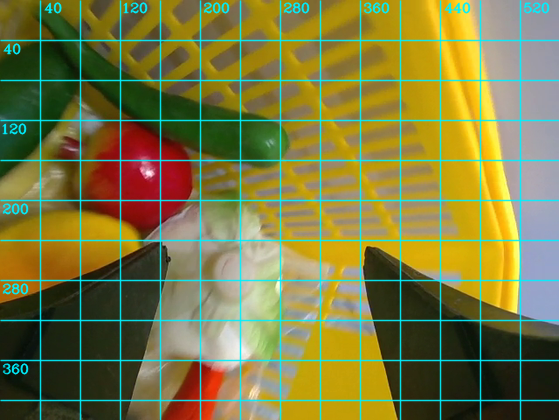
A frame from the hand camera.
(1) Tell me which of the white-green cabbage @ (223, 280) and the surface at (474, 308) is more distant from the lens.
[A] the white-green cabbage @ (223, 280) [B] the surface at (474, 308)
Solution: [A]
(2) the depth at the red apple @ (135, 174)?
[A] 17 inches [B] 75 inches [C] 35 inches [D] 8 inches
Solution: [D]
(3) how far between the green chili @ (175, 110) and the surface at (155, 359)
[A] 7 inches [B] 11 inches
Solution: [A]
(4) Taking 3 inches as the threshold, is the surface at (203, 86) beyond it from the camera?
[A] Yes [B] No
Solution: [A]
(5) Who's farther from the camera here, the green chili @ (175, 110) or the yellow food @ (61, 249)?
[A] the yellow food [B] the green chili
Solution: [B]
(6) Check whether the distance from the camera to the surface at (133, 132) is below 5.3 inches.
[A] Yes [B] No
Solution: [B]
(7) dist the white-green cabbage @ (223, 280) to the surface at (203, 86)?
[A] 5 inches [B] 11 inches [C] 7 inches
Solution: [A]
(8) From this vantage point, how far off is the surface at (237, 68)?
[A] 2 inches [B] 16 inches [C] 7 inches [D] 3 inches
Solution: [C]
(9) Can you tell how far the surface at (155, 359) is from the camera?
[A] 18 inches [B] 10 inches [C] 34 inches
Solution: [B]
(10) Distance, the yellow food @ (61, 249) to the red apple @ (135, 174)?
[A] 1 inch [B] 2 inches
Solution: [B]
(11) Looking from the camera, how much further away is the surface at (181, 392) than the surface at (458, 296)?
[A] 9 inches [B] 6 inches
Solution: [B]
